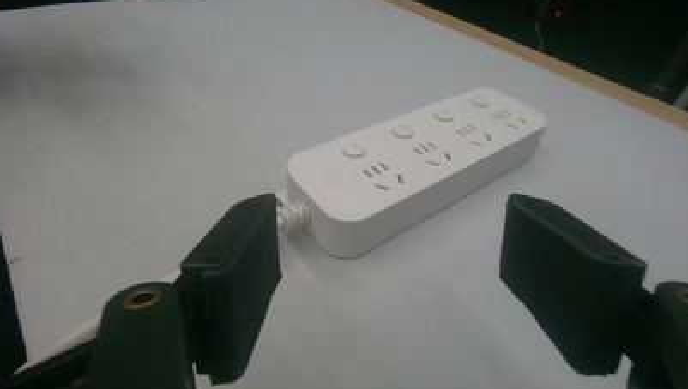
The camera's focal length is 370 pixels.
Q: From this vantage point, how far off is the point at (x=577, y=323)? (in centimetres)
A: 7
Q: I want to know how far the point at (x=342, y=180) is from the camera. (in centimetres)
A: 21
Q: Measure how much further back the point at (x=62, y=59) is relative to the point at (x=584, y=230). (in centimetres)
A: 28
